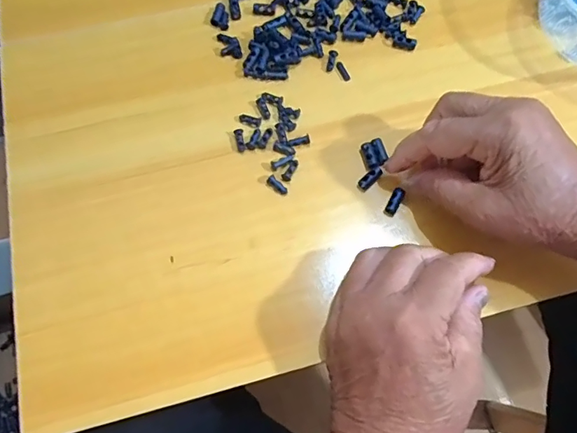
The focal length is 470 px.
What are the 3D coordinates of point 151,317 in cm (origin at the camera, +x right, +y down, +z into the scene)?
(-8.9, 6.6, 30.3)

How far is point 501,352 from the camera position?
0.752 meters

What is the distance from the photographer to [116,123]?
13.71 inches

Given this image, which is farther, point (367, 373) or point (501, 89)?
point (501, 89)

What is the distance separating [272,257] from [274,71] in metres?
0.147

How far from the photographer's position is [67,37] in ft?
1.216

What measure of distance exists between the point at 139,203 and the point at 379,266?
172mm

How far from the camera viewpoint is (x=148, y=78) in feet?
1.189

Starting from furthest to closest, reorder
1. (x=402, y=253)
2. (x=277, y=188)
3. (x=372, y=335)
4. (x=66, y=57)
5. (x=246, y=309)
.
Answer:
(x=66, y=57) > (x=277, y=188) > (x=246, y=309) > (x=402, y=253) > (x=372, y=335)

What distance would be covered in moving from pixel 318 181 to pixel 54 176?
18.7 cm

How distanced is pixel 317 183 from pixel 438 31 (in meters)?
0.168

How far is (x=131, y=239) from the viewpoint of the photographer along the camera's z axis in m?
0.320

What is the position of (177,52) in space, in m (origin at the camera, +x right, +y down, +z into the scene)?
(-0.089, -0.131, 0.373)

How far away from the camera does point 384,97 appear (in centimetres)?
35.7

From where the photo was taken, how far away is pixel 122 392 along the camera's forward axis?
0.292m

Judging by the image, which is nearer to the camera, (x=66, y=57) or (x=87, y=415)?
(x=87, y=415)

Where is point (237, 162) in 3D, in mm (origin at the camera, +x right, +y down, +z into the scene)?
(-37, -39, 339)

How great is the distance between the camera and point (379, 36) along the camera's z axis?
1.240 ft

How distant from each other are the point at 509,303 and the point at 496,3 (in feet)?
0.824

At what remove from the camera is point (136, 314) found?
0.304 metres

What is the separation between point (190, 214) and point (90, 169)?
0.265ft

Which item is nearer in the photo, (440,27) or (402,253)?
(402,253)

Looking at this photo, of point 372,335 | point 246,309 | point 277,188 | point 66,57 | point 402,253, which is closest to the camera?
point 372,335
